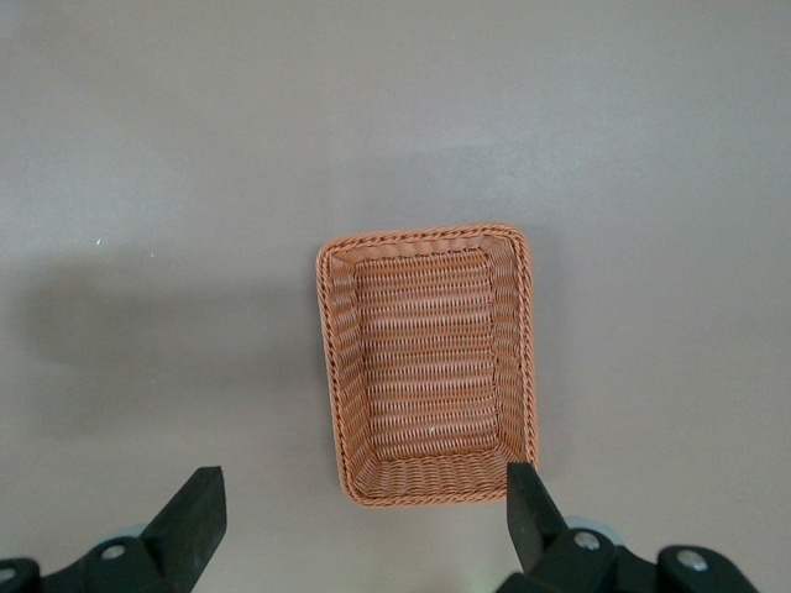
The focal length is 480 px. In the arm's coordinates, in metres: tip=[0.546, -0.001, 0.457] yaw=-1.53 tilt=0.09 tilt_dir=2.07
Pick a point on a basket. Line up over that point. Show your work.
Basket: pixel (424, 308)
Where the gripper would land: (413, 291)
Gap right in the image ≈ 0.013 m
Gap up in the image ≈ -0.022 m
Image right, in the arm's axes = (cos(yaw), sin(yaw)) = (cos(-1.53), sin(-1.53)) = (0.041, -0.999)
Image up, in the arm's axes = (-sin(yaw), cos(yaw)) = (0.999, 0.041)
Move = gap right × image right + gap up × image up = 0.013 × (0.041, -0.999) + (-0.022) × (0.999, 0.041) = (-0.021, -0.014) m
New position = tip + move = (0.546, -0.001) + (-0.021, -0.014) = (0.525, -0.015) m
Distance to move = √((-0.021)² + (-0.014)²) = 0.025 m
Lined up already (within 0.02 m)? 0.025 ≥ 0.02, so no
